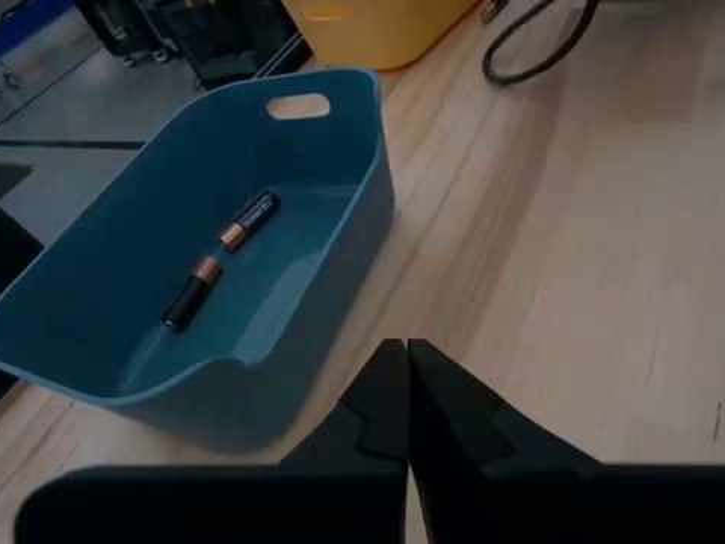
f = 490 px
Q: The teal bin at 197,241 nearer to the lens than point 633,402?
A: no
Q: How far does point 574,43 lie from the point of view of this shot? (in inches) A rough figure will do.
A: approx. 13 in
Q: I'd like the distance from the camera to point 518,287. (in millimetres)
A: approx. 231 mm
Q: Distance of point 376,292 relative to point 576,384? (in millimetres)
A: approx. 108 mm
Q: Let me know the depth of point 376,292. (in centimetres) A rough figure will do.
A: approx. 26 cm
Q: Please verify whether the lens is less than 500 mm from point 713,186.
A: yes
